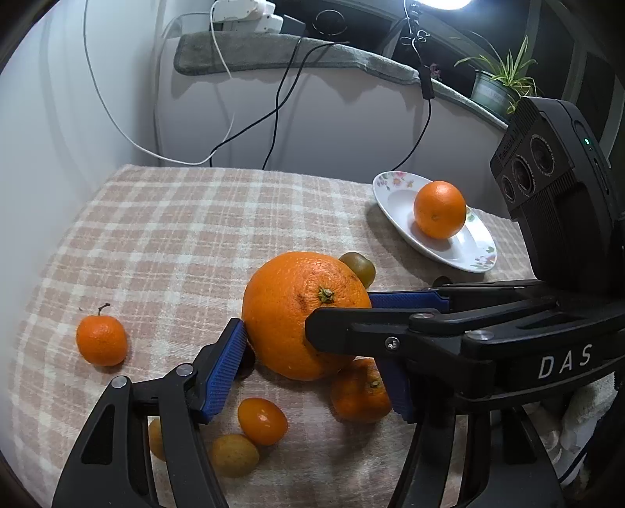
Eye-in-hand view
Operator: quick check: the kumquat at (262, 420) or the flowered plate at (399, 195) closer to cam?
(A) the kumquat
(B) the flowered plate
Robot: (A)
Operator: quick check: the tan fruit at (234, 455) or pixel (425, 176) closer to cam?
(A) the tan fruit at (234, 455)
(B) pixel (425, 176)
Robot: (A)
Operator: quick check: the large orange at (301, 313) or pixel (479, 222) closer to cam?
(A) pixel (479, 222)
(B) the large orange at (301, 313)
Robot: (B)
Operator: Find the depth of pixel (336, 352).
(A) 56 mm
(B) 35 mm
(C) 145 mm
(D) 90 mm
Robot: (D)
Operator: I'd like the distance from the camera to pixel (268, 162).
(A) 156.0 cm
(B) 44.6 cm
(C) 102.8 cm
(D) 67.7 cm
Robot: (B)
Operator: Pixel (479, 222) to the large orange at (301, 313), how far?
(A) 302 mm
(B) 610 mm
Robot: (A)
